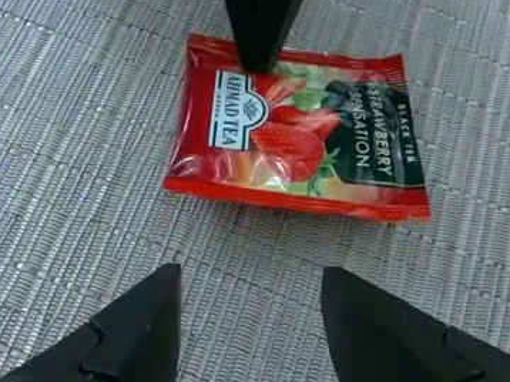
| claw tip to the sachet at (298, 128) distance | 5.7 cm |
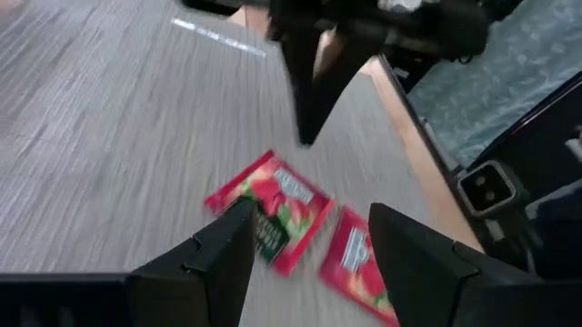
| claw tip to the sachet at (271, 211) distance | 9.2 cm |
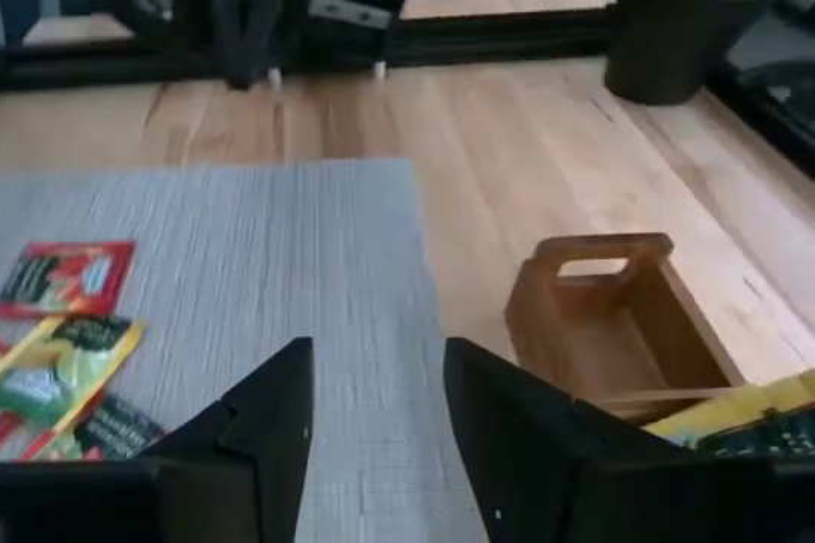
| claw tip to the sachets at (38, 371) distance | 25.1 cm |
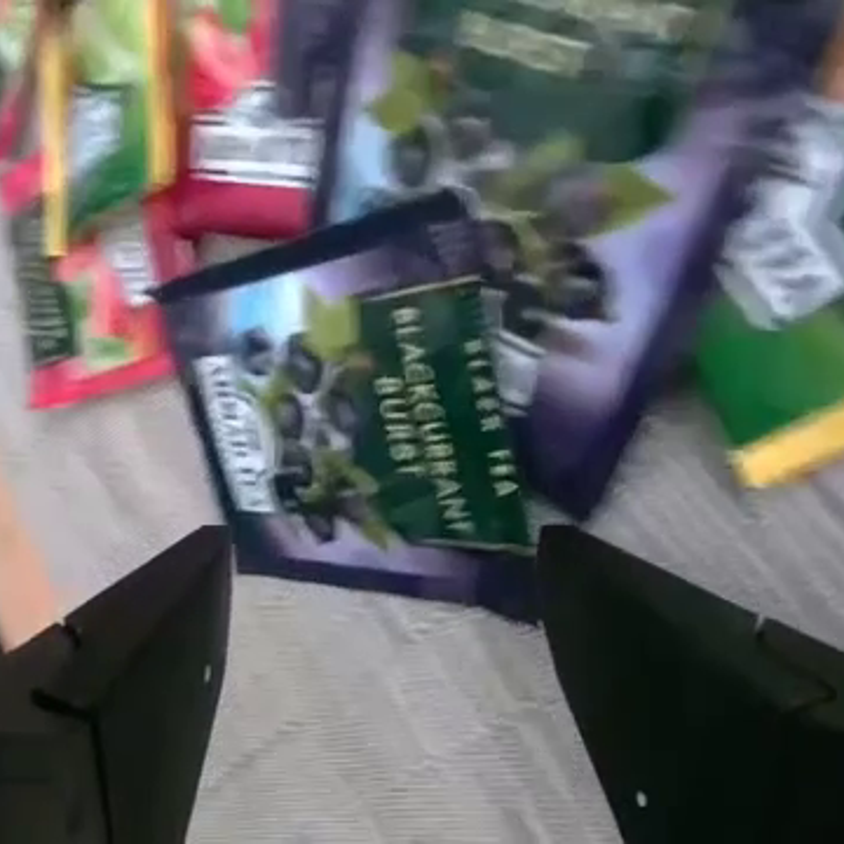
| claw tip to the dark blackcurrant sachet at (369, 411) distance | 2.5 cm |
